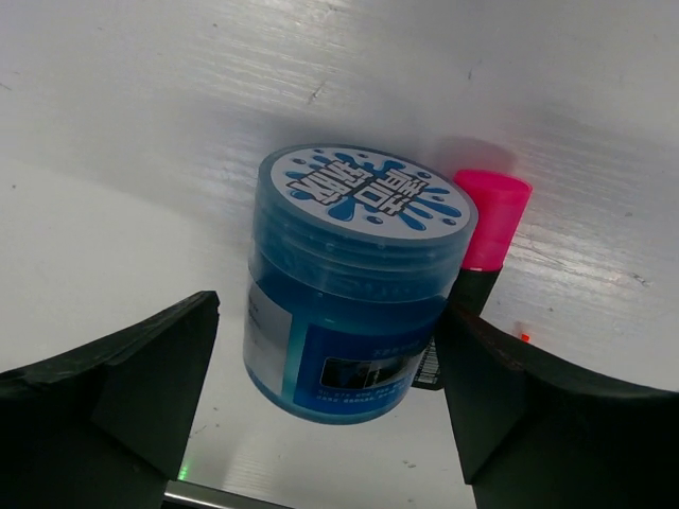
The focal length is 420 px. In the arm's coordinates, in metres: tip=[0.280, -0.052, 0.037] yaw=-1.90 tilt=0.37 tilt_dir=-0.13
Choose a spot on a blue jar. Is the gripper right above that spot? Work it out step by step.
Blue jar: pixel (362, 233)
Spot straight below the gripper: (322, 304)
Offset right in the image ≈ 0.013 m
Offset up in the image ≈ 0.045 m
Image right, in the arm's axes = (cos(yaw), sin(yaw)) = (cos(-1.90), sin(-1.90)) = (-0.323, -0.946)
Image up, in the arm's axes = (-sin(yaw), cos(yaw)) = (0.946, -0.323)
Move = offset right × image right + offset up × image up = 0.013 × (-0.323, -0.946) + 0.045 × (0.946, -0.323) = (0.038, -0.027) m
Target = tip + move = (0.280, -0.052) + (0.038, -0.027) = (0.318, -0.079) m
Length of the move = √(0.038² + (-0.027)²) = 0.047 m
Lined up (within 0.02 m)? 0.047 ≥ 0.02, so no
